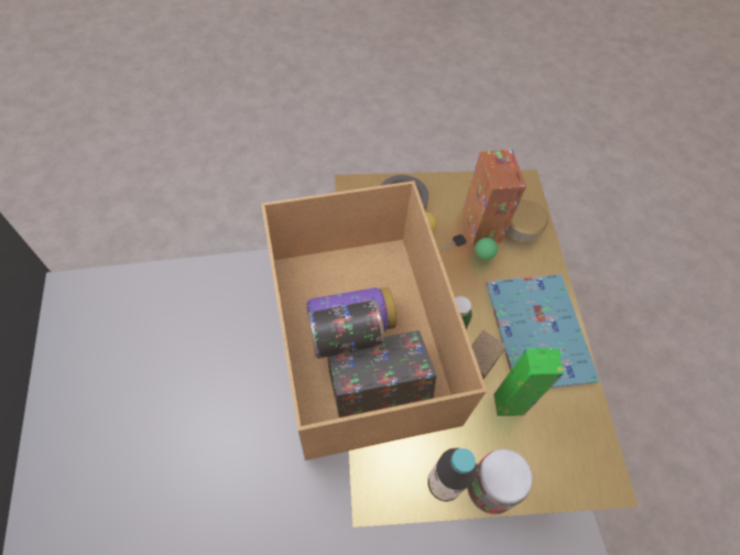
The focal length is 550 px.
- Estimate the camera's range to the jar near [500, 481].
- Roughly 766 mm.
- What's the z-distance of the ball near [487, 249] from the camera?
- The ball near [487, 249] sits about 1039 mm away.
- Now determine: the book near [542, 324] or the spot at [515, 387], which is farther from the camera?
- The more distant is the book near [542, 324].
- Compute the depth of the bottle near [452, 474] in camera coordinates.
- Depth: 739 mm.
